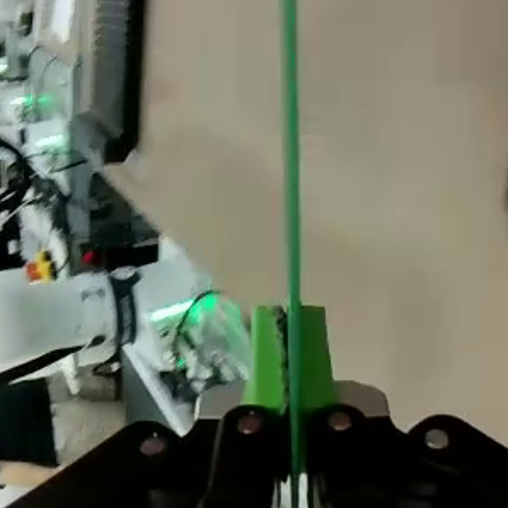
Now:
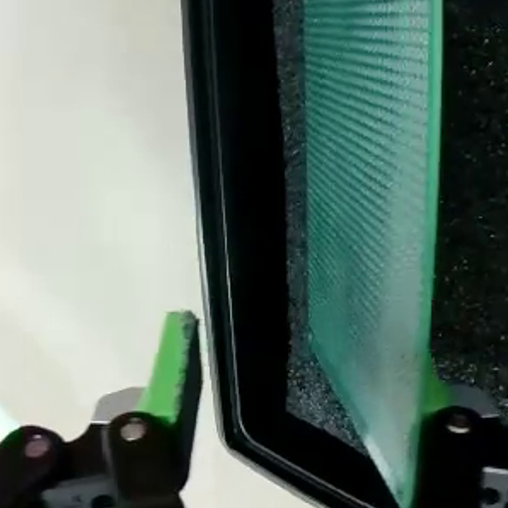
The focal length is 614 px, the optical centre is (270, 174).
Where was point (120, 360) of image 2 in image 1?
[381, 176]
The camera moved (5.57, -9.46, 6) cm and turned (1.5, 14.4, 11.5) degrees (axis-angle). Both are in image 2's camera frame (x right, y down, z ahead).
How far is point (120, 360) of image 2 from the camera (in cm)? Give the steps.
Match in image 1: (381, 176)
Lens distortion: too large to triangulate
Estimated depth ≈ 31.8 cm
